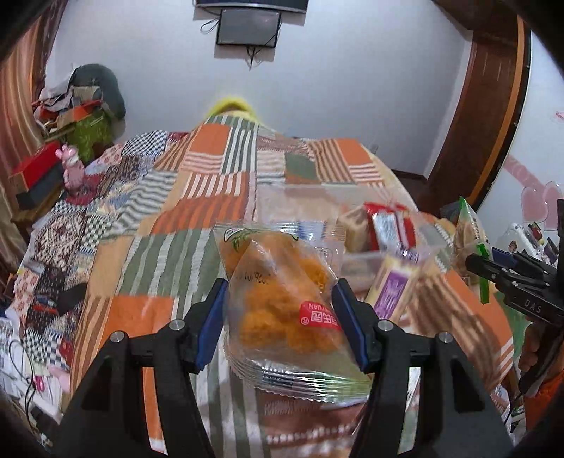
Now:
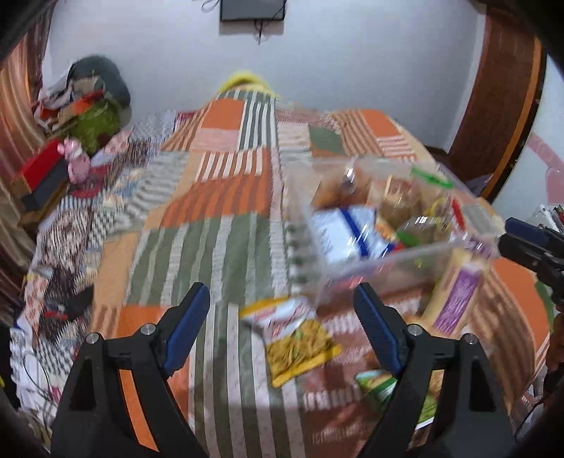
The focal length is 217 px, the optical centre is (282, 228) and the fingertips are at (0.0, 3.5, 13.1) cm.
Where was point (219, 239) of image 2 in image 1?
[199, 245]
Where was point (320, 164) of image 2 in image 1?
[292, 188]
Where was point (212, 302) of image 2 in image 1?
[189, 293]
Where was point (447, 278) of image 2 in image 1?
[378, 279]
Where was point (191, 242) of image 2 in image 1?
[176, 247]
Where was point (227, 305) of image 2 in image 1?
[201, 295]
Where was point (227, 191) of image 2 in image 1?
[209, 207]
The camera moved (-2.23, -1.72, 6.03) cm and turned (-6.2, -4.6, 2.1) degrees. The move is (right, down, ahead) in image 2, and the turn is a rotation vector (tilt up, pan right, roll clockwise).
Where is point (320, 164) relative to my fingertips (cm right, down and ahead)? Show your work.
In image 1: (292, 188)
Lens distortion: too large to triangulate
Depth by eye ≈ 25.5 cm
Right of the camera ≈ 4.7 cm
Down from the camera ≈ -7.8 cm
From the fingertips = (right, down, depth) − fingertips = (4.7, -7.8, 25.5) − (0.0, 3.5, 13.1) = (4.7, -11.3, 12.4) cm
Between the fingers? no
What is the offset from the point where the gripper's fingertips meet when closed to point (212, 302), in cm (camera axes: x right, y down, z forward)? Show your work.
In image 1: (189, 293)
Lens distortion: noticeable, but triangulation still works here
With the camera's turn undone = (189, 293) rotated by (6.2, 4.6, -2.1) degrees = (213, 269)
Parallax in y = 269 − 302 = -33 px
Pixels from centre = 269 − 228 = 41 px
Depth = (focal length × move down − pixels from centre × move ahead) ÷ parallax = (217 × (-1.72) − 41 × 6.03) ÷ (-33) = (-373.24 − 247.23) ÷ (-33) = -620.47 ÷ (-33) = 18.8 cm
Right of the camera ≈ -6.6 cm
Down from the camera ≈ 6.9 cm
From the fingertips = (right, down, depth) − fingertips = (-6.6, 6.9, 18.8) − (0.0, 3.5, 13.1) = (-6.6, 3.4, 5.7) cm
Between the fingers? no
